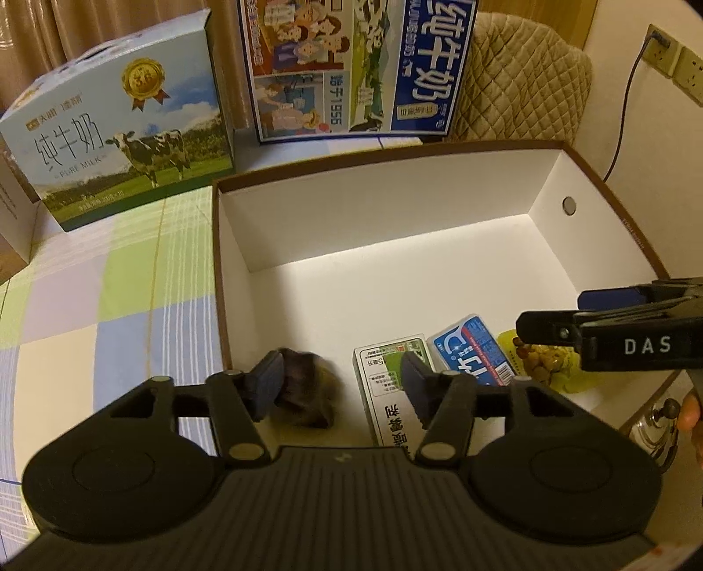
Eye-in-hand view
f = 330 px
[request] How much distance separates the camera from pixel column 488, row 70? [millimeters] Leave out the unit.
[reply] 416
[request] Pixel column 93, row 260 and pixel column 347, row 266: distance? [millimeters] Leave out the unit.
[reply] 309
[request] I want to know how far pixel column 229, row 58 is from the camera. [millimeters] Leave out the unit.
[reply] 318
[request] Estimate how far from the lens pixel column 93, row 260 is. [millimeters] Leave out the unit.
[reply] 314
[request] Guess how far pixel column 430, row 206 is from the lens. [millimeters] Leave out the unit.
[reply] 299
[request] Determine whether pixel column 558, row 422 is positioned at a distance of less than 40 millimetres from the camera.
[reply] No.
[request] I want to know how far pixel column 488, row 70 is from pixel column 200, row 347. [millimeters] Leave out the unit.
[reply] 559
